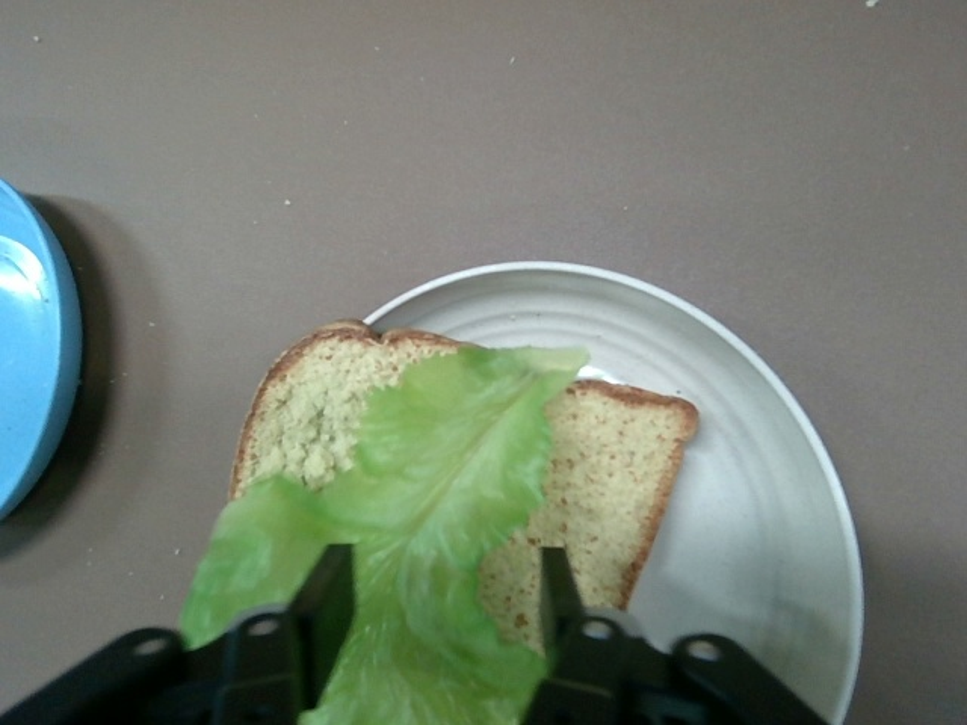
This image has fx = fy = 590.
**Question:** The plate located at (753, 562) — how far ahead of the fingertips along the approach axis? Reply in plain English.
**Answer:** Still 22 millimeters.

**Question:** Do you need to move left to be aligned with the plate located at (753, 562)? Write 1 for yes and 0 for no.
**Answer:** 0

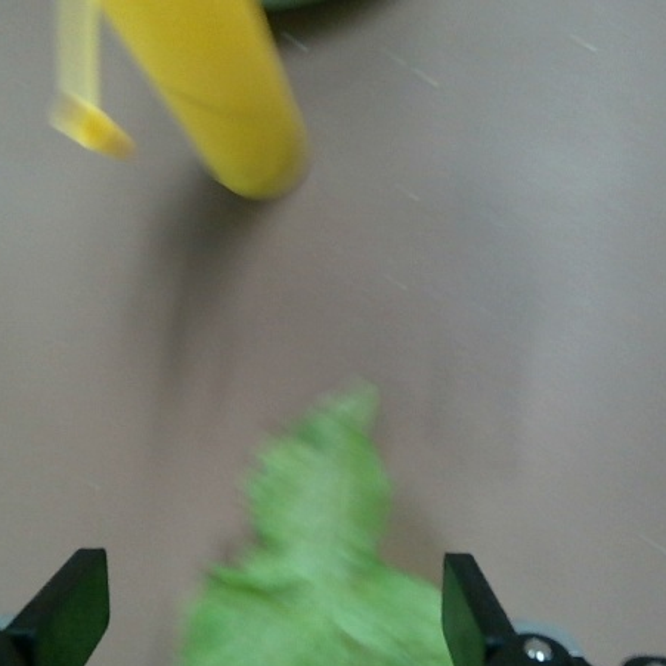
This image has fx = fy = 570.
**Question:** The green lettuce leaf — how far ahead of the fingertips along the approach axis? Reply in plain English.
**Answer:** Still 46 millimeters.

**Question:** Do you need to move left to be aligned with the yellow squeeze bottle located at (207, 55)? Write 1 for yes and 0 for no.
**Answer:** 1

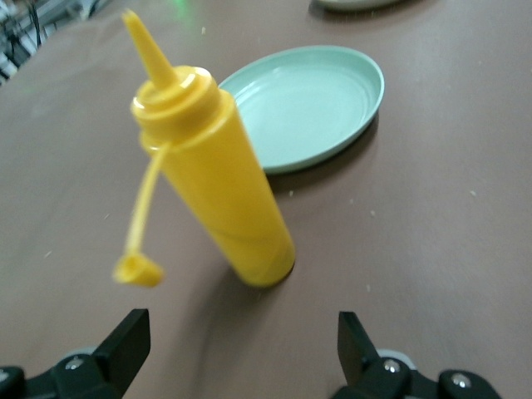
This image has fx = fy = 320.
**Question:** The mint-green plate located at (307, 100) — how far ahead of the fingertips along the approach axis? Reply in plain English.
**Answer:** Still 205 millimeters.

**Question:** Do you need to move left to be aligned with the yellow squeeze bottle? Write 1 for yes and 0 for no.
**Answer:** 1

